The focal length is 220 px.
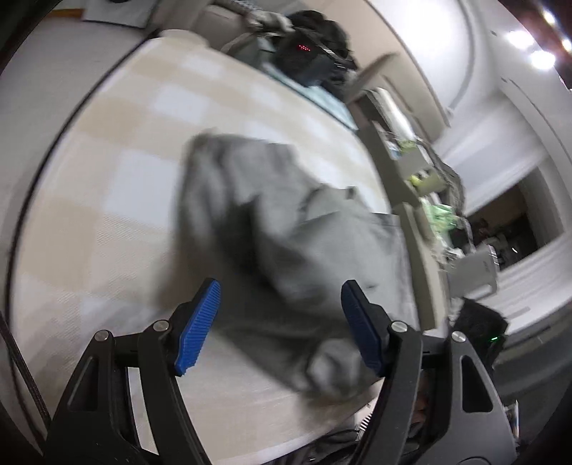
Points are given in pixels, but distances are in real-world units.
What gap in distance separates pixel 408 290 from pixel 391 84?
2.839 m

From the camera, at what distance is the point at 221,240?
0.776 ft

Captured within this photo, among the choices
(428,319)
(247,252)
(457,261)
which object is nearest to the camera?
(247,252)

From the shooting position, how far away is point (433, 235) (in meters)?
0.614

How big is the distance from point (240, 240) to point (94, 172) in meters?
0.200

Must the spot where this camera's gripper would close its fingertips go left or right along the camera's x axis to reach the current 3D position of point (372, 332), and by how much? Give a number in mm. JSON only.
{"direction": "right", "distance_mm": 38}

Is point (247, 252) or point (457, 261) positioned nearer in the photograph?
point (247, 252)

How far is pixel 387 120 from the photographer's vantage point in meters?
2.059

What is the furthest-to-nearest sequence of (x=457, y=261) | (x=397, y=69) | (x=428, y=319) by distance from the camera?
(x=397, y=69) → (x=457, y=261) → (x=428, y=319)

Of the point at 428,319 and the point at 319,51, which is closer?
the point at 428,319

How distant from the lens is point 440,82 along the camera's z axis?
2.015m

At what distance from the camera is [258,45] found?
1.027m

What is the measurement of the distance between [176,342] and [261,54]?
133.8 cm

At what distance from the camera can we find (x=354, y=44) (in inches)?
69.68

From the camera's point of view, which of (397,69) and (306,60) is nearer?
(306,60)

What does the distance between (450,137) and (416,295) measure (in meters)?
3.785

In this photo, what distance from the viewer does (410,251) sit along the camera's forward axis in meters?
0.592

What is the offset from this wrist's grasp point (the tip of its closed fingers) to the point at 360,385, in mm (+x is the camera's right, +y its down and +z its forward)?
(114, 191, 109)

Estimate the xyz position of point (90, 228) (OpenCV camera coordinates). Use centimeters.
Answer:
(-19.5, 0.2, 16.4)

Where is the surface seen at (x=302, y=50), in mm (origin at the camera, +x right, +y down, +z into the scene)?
(104, -830, 791)

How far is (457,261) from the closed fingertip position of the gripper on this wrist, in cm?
89.9

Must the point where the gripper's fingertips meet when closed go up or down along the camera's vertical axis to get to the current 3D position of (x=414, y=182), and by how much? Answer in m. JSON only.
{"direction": "up", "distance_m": 0.229}

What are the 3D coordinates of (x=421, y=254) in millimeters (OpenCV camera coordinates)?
(427, 86, 567)

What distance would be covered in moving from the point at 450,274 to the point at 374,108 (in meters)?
2.162

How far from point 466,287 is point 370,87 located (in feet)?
8.523

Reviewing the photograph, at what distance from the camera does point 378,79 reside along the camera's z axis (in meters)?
2.114

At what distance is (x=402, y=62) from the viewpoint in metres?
1.843
